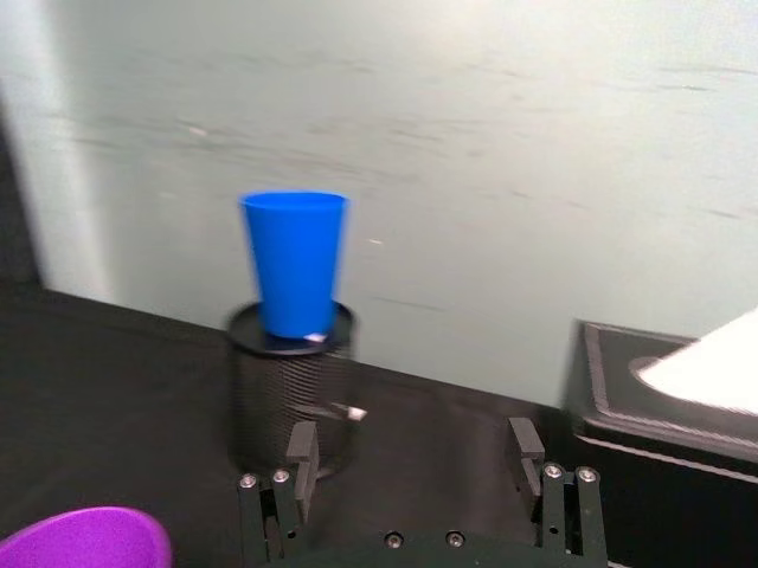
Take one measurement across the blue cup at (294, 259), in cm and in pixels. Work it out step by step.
True size ~ 9.4 cm
Edges: (294, 192), (294, 337)
Size in the image = 337 - 192 = 145 px
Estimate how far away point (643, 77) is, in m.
0.51
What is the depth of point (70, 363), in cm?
42.4
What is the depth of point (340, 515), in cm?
27.8
